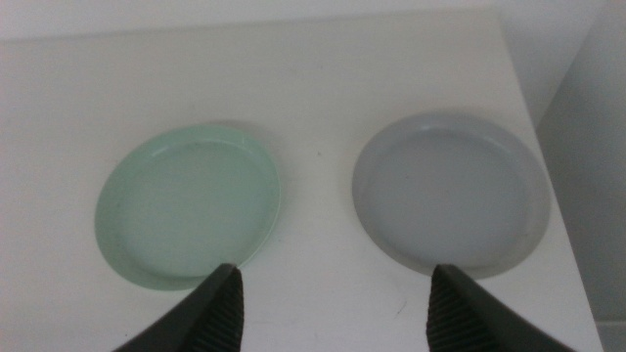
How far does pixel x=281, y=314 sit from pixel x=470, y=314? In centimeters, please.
33 centimeters
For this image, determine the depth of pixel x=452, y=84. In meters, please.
0.51 meters
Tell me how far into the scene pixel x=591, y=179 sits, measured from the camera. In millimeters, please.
637 millimeters
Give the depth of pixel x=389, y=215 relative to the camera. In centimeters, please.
44 centimeters
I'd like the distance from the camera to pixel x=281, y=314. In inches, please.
16 inches
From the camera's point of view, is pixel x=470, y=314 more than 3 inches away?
yes
